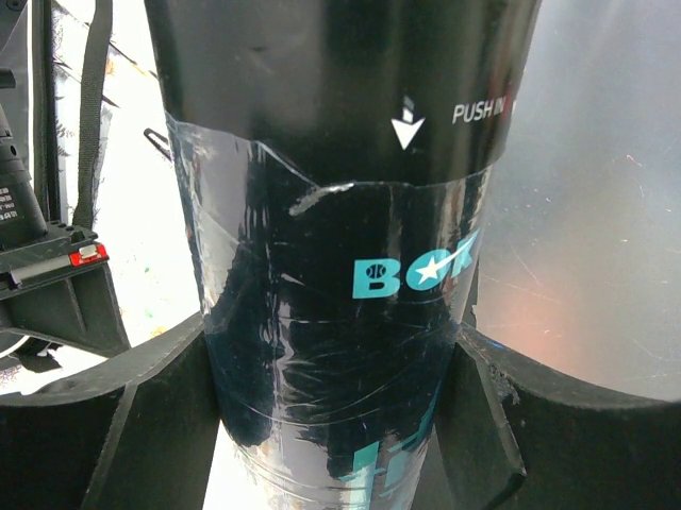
Please identify which of the spot at pixel column 514, row 140 and the spot at pixel column 175, row 83 is nearest the camera.
=> The spot at pixel column 175, row 83.
At what distance from the camera does the spot at pixel column 68, row 289 appear?
=> 25.4 cm.
Would you say the spot at pixel column 135, row 301 is behind the spot at pixel column 121, row 75, depth-wise, from the camera's view? Answer yes or no.
=> No.
If I'm looking through this camera, how far away is the spot at pixel column 317, row 118?
=> 5.6 cm.
What distance separates the spot at pixel column 483, row 358 from the camera?
=> 9.3 cm.
how far the spot at pixel column 68, row 289 from the spot at pixel column 317, row 118
=> 25.8 cm.
distance the spot at pixel column 121, row 75 and the spot at pixel column 175, row 83
=> 43.3 cm.
